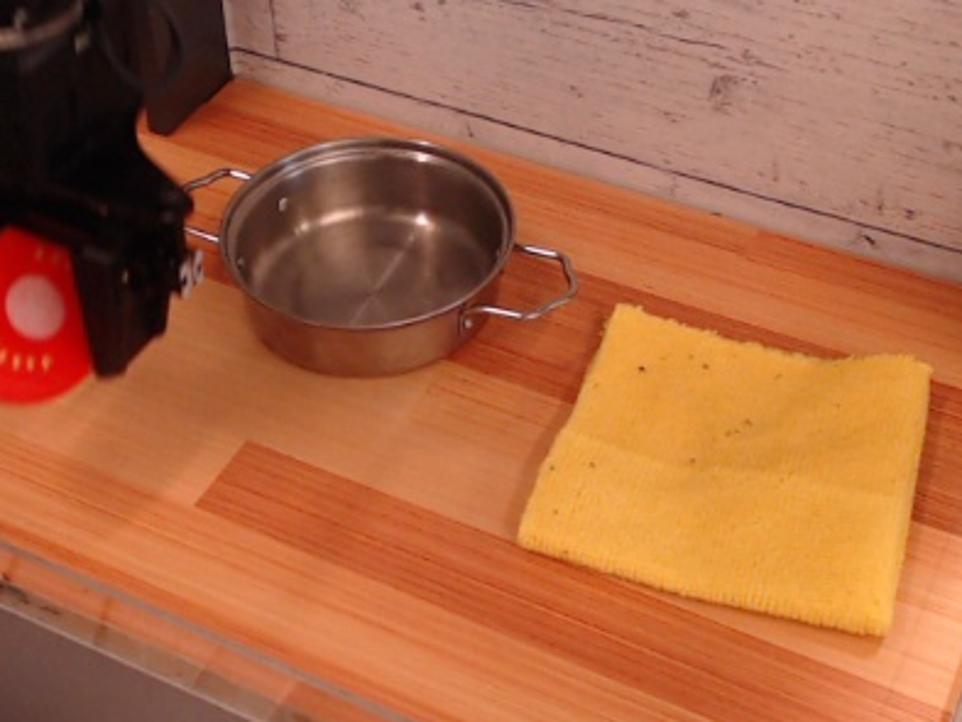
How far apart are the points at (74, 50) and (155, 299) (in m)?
0.081
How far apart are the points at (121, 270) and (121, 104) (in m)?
0.049
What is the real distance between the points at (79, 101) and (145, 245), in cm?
4.1
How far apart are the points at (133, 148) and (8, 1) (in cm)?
5.7
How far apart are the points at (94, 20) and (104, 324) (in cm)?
8.2
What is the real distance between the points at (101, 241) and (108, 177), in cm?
1.7
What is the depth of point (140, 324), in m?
0.434
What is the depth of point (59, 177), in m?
0.393
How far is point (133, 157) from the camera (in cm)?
40.1
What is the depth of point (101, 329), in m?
0.416
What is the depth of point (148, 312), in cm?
43.6
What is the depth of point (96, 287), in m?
0.404
